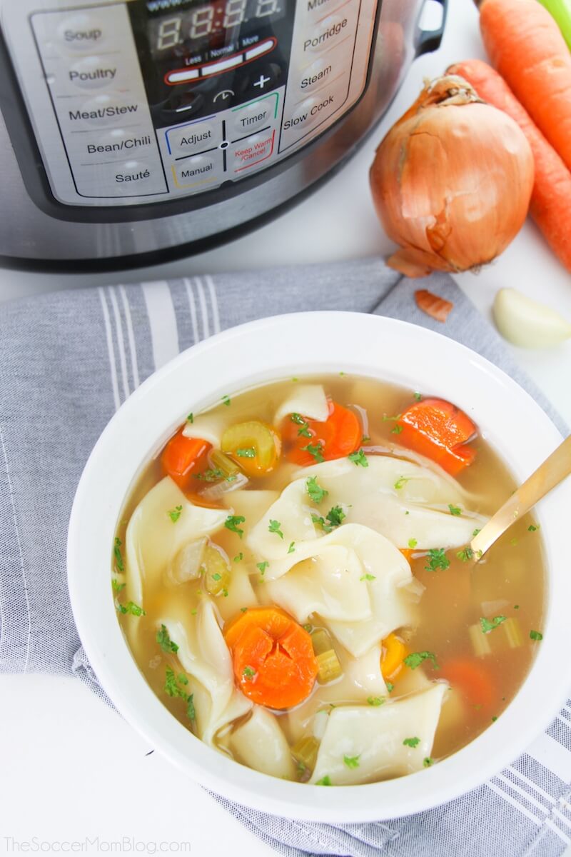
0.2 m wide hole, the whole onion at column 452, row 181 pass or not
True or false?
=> True
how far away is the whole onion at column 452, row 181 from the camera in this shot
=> About 52.5 cm from the camera.
